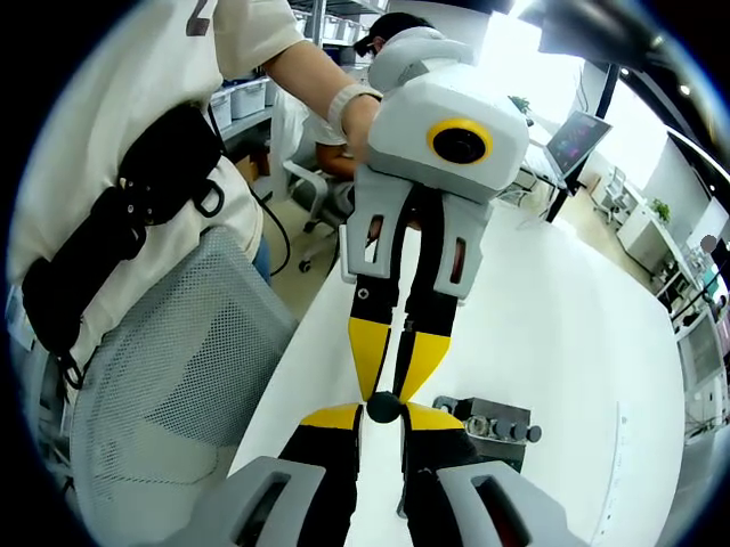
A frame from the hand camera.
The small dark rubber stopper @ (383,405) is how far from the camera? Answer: 4.5 inches, roughly.
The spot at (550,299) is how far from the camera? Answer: 14.1 inches, roughly.
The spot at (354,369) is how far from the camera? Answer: 10.5 inches, roughly.
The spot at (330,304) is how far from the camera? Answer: 12.3 inches, roughly.
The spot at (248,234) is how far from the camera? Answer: 9.5 inches, roughly.
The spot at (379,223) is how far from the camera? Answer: 5.0 inches, roughly.
